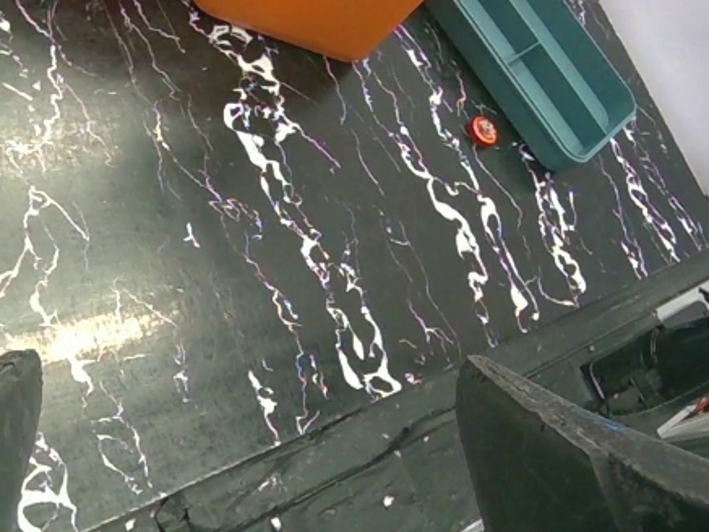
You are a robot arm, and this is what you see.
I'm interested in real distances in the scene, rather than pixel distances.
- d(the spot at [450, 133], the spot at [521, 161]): 3 inches
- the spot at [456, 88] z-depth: 24 inches
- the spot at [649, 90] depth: 34 inches
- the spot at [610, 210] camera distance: 27 inches
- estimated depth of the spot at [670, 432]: 24 inches
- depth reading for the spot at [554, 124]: 26 inches
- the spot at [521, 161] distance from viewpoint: 25 inches
